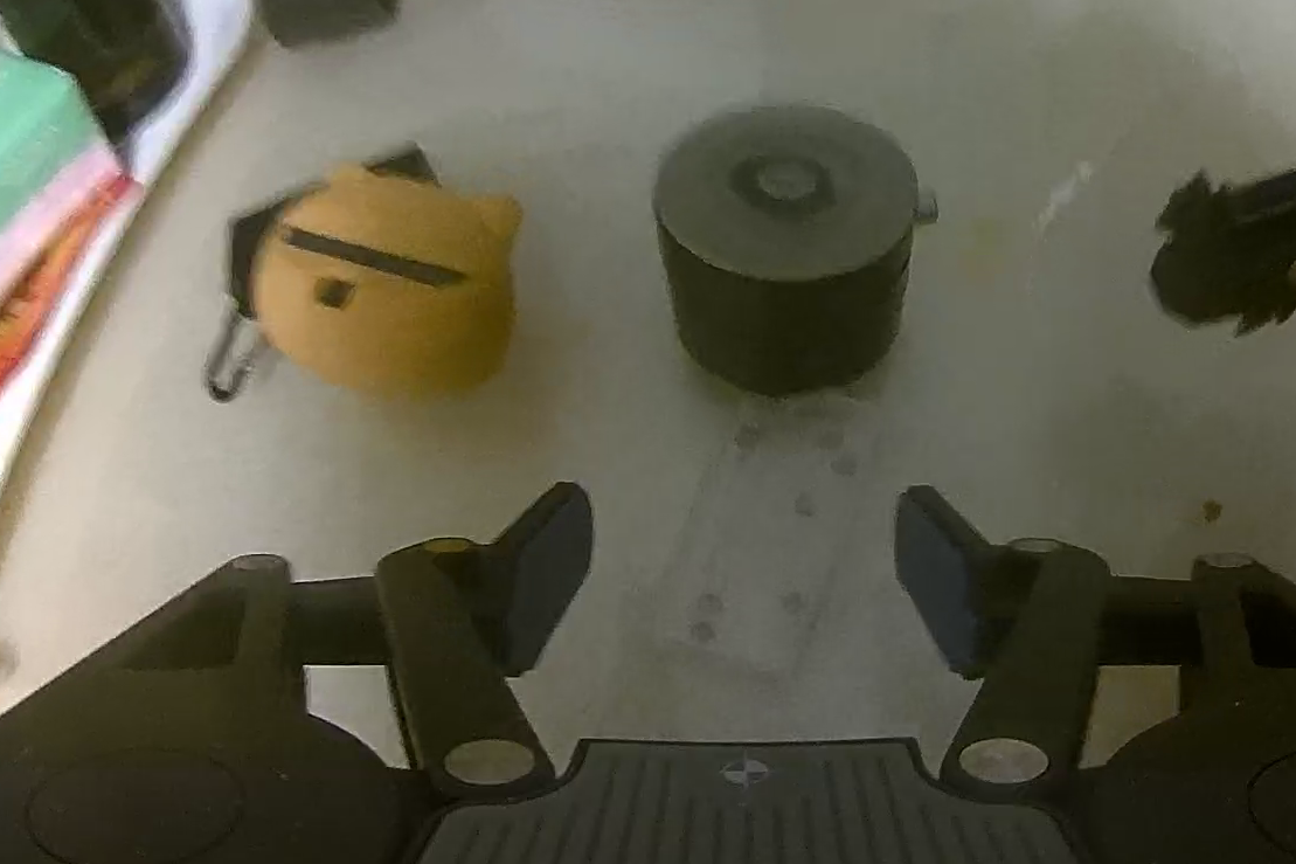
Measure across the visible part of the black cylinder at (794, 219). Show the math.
True span ≈ 6.8 cm
Edges: (770, 104), (830, 387)
Span in the image = √((830 − 770)² + (387 − 104)²) = 289 px
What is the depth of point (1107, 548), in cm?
18.3
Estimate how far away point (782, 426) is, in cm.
20.7
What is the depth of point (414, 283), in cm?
18.7
